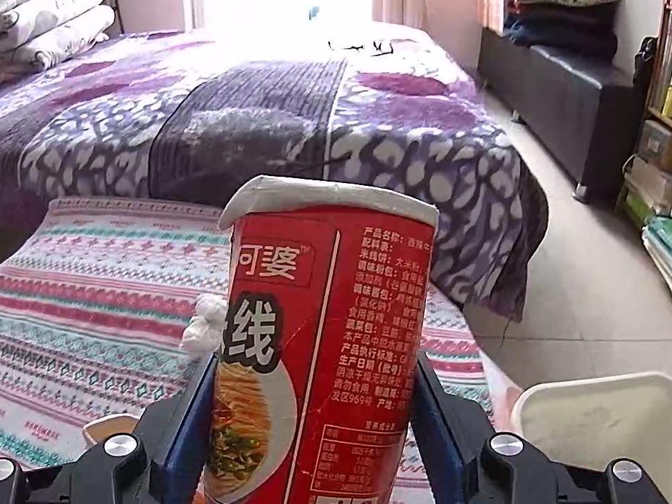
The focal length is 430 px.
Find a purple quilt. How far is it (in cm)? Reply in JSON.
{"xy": [168, 117], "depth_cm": 62.0}
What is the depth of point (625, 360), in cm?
65.4
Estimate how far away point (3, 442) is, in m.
0.27
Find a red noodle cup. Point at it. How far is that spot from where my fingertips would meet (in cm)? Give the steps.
Where the fingertips would meet: at (320, 376), depth ~ 12.9 cm
Red noodle cup: at (329, 261), depth ~ 9.4 cm
Forward = object depth - fingertip depth = 9.4 - 12.9 = -3.5 cm
Right of the fingertips ~ 0.2 cm
Down from the fingertips ~ -3.6 cm
Straight-line distance = sqrt(forward**2 + right**2 + down**2) = sqrt((-3.5)**2 + 0.2**2 + (-3.6)**2) = 5.0 cm
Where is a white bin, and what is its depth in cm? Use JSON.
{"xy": [587, 423], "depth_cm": 35.9}
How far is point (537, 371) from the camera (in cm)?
65.7
